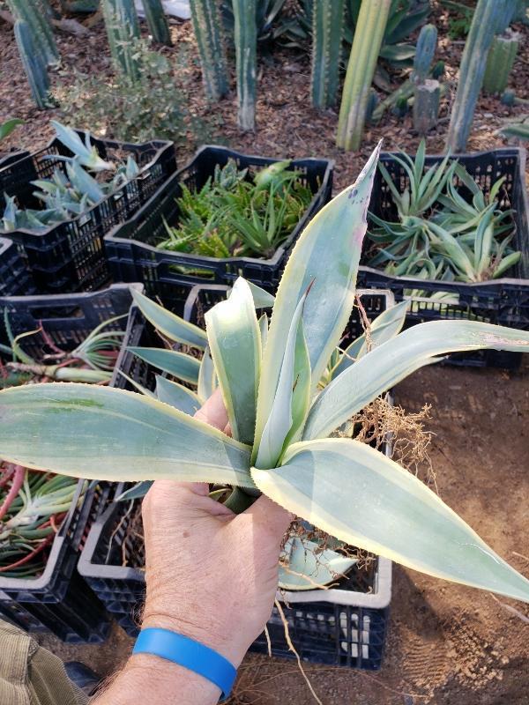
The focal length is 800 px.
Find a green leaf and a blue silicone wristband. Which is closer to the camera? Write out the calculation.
Green leaf: at (326, 293), depth ≈ 58.2 cm
Blue silicone wristband: at (188, 656), depth ≈ 51.5 cm
Compare the depths: 51.5 < 58.2
Answer: blue silicone wristband
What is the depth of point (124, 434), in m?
0.495
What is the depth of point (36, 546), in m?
0.791
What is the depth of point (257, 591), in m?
0.530
